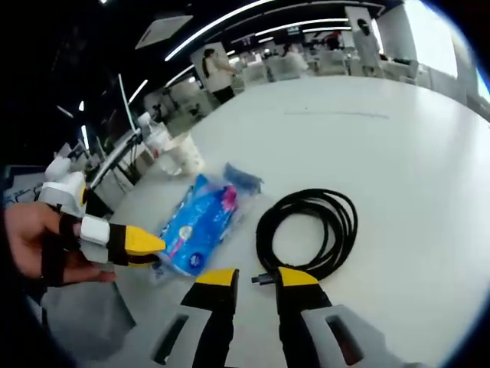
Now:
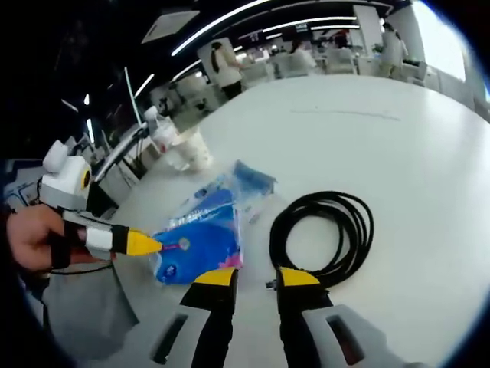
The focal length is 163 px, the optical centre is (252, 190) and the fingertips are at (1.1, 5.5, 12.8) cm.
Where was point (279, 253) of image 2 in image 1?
[265, 250]
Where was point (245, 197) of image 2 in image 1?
[234, 198]
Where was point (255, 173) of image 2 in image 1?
[242, 175]
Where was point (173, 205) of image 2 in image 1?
[166, 208]
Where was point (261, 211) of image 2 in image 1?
[248, 211]
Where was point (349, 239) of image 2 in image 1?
[334, 234]
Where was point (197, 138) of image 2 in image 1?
[189, 142]
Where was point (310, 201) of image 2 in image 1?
[297, 199]
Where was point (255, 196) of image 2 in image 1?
[243, 197]
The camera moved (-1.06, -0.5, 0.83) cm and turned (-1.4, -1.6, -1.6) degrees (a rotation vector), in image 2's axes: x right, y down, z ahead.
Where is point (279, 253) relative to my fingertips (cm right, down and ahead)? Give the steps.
In image 1: (265, 250)
Lens distortion: too large to triangulate
Depth by eye ≈ 15.1 cm
Right of the camera ≈ 2.7 cm
Down from the camera ≈ 6.2 cm
From the fingertips = (right, down, depth) − fingertips = (2.7, 6.2, 15.1) − (1.1, 5.5, 12.8) = (1.6, 0.7, 2.3) cm
Would the fingertips close on that exact spot? no
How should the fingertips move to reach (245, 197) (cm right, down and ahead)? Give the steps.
In image 1: (234, 198)
Lens distortion: small
With the camera's turn undone = (234, 198) rotated by (1.4, 1.6, 1.6) degrees = (238, 194)
Shift in x = 238 − 245 = -7 px, too small to triangulate
Depth by eye ≈ 22.3 cm
Right of the camera = (x − centre x) × depth / focal length = (245 − 252) × 22.3 / 163 = -1.0 cm
Down from the camera = (y − centre y) × depth / focal length = (197 − 190) × 22.3 / 163 = 1.0 cm
From the fingertips = (right, down, depth) − fingertips = (-1.0, 1.0, 22.3) − (1.1, 5.5, 12.8) = (-2.1, -4.5, 9.5) cm
Would the fingertips close on that exact spot? no
